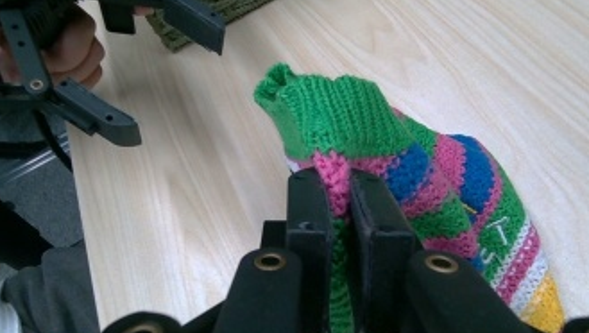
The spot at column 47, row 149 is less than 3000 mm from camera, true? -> Yep.
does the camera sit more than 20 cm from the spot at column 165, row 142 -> Yep.
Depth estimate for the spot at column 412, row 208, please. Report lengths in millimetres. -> Approx. 123 mm.
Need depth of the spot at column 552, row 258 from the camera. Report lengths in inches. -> Approx. 7 in.
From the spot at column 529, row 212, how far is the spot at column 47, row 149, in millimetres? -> Approx. 1433 mm.
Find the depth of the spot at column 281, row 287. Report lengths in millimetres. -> Approx. 63 mm.
